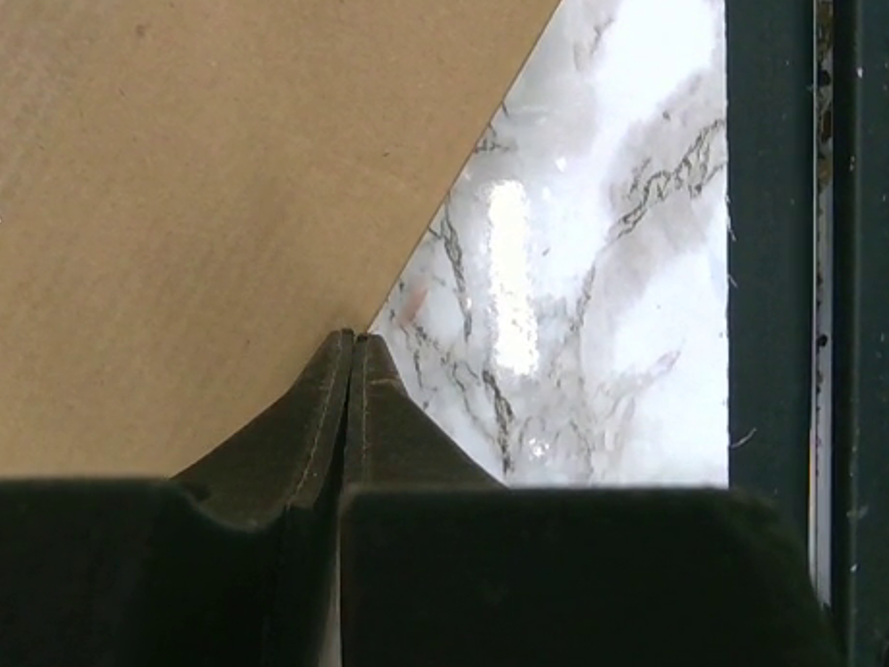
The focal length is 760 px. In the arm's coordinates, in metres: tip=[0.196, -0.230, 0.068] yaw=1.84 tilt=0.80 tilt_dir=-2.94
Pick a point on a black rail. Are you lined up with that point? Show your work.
Black rail: at (866, 171)
Spot straight below the gripper: (355, 349)
Gap right in the picture ≈ 0.149 m
Gap up in the picture ≈ 0.038 m
Picture right, in the arm's axes = (cos(yaw), sin(yaw)) = (cos(1.84), sin(1.84)) = (-0.266, 0.964)
Picture up, in the arm's axes = (-sin(yaw), cos(yaw)) = (-0.964, -0.266)
Move = gap right × picture right + gap up × picture up = 0.149 × (-0.266, 0.964) + 0.038 × (-0.964, -0.266) = (-0.076, 0.134) m
New position = tip + move = (0.196, -0.230) + (-0.076, 0.134) = (0.120, -0.096) m
Length of the move = √((-0.076)² + 0.134²) = 0.154 m
Lined up (within 0.02 m)? 0.154 ≥ 0.02, so no
